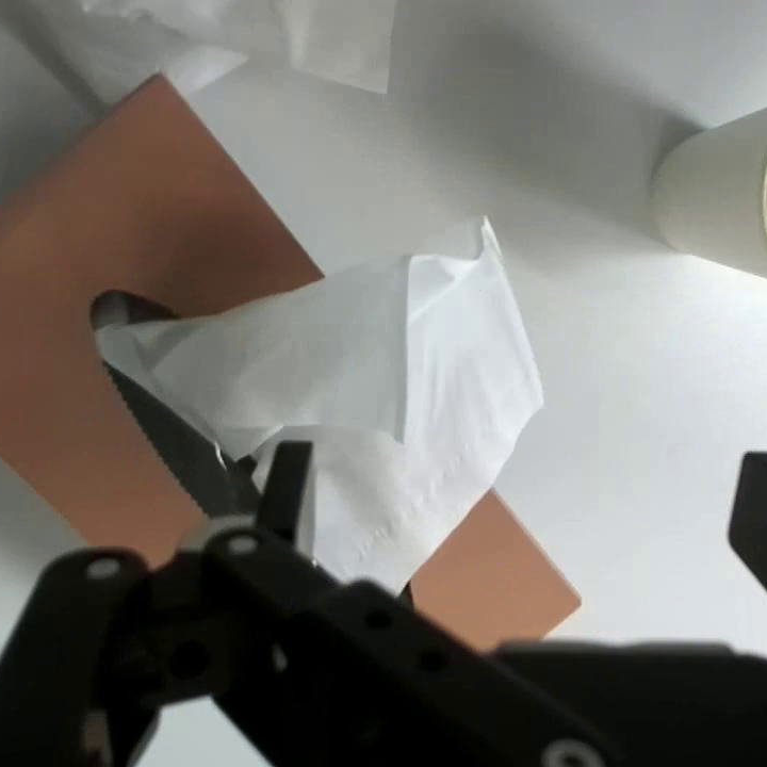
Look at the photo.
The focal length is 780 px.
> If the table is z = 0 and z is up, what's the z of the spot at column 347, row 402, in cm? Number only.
15.9
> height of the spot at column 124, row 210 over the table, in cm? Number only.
12.1
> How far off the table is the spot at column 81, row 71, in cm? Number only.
1.7
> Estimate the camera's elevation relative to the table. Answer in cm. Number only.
37.0
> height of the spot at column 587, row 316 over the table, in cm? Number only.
0.0
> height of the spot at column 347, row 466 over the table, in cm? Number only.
14.0
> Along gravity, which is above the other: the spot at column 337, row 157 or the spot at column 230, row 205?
spot at column 230, row 205
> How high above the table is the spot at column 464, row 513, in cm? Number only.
12.5
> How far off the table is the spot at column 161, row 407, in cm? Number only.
12.5
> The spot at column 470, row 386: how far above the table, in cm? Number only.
13.4
